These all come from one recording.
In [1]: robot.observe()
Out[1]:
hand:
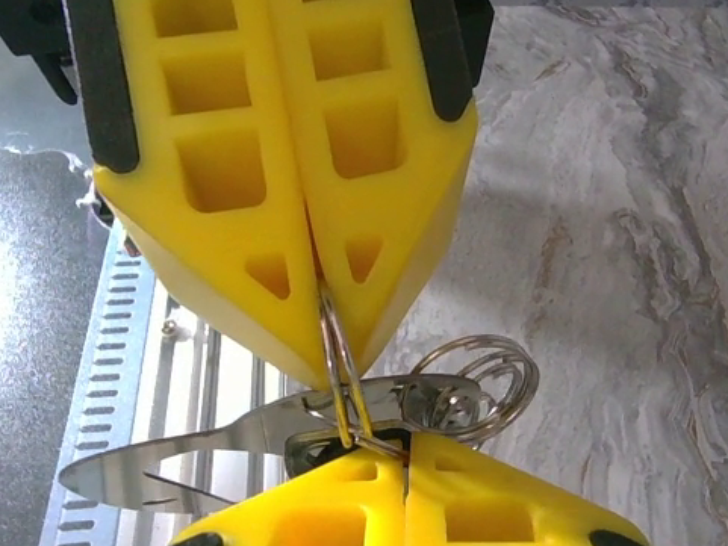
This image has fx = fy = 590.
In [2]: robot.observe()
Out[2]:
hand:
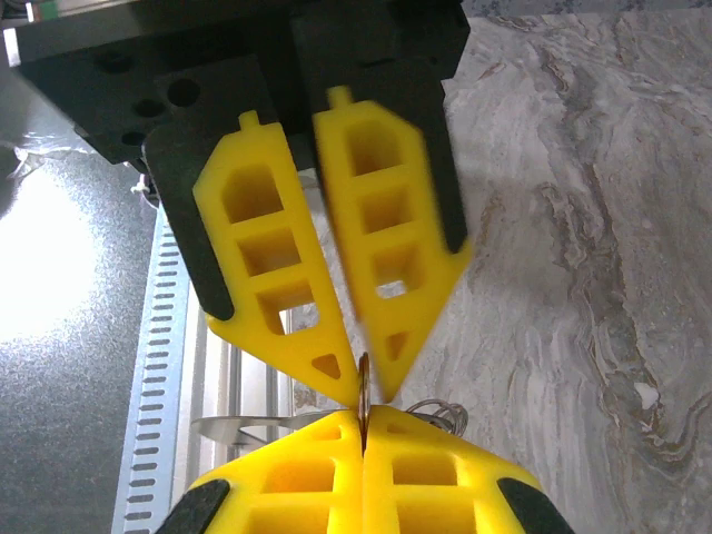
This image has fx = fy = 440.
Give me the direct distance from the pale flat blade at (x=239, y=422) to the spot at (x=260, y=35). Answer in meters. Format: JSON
{"answer_m": 0.312}
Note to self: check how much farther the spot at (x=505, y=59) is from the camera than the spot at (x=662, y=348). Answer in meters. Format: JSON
{"answer_m": 0.182}
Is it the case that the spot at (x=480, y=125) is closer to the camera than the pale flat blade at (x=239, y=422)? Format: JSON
{"answer": false}
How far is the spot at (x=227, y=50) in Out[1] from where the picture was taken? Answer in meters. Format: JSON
{"answer_m": 0.077}
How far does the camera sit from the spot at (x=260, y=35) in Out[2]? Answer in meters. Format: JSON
{"answer_m": 0.086}
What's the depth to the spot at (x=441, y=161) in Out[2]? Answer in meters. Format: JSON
{"answer_m": 0.087}
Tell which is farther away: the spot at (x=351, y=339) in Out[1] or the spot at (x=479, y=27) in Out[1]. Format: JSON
{"answer": "spot at (x=479, y=27) in Out[1]"}
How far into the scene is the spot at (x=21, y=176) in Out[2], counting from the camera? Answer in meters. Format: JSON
{"answer_m": 0.450}
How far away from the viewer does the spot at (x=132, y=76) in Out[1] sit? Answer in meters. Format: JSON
{"answer_m": 0.076}
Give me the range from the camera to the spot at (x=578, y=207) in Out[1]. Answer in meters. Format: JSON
{"answer_m": 0.472}
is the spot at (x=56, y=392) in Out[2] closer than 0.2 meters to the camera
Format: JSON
{"answer": false}
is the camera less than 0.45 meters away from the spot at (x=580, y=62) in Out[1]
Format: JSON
{"answer": false}
